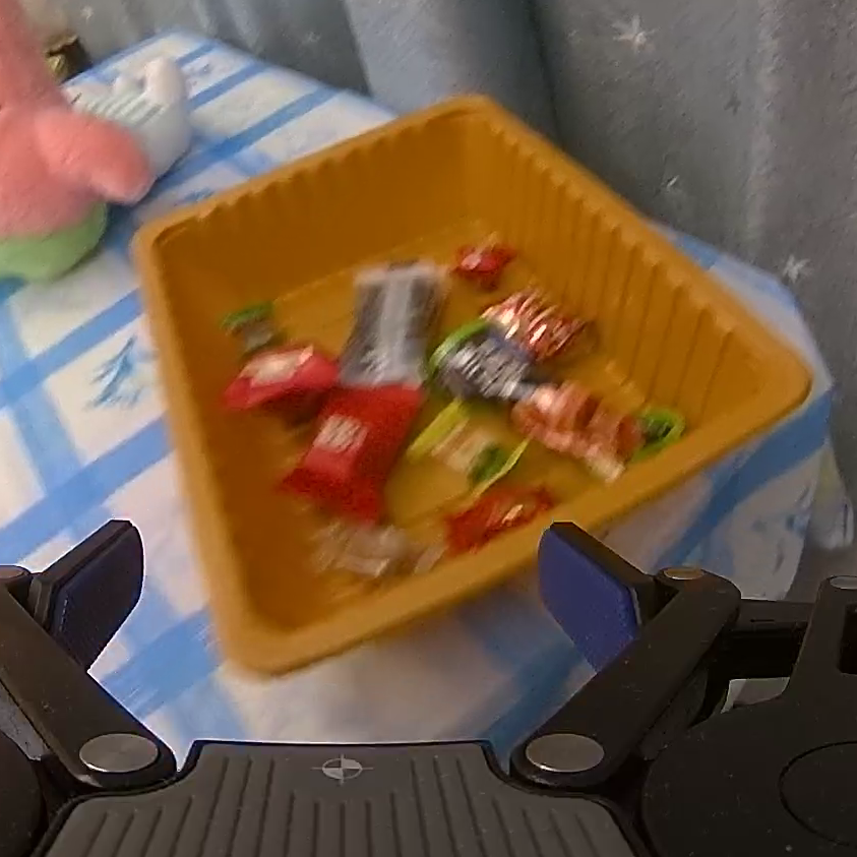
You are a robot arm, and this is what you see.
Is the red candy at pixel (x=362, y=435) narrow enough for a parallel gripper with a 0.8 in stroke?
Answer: nope
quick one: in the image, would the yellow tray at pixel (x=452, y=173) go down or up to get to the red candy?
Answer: down
